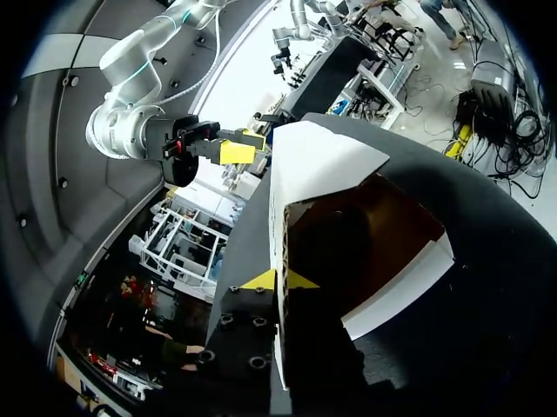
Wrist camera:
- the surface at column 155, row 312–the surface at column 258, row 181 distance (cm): 364.7
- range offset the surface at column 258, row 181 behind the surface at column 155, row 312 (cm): 200.2
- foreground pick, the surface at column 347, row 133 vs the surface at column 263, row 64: surface at column 347, row 133
